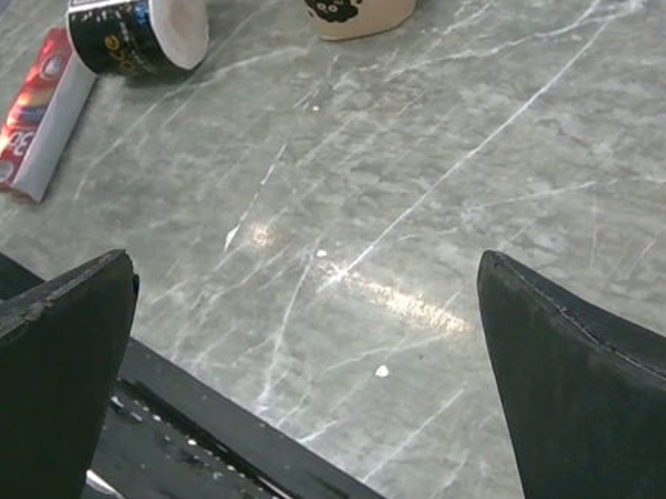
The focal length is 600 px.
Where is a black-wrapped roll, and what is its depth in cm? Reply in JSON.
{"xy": [138, 25], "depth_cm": 55.3}
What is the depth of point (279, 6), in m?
0.63
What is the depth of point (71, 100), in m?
0.64
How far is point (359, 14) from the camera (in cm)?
54.1
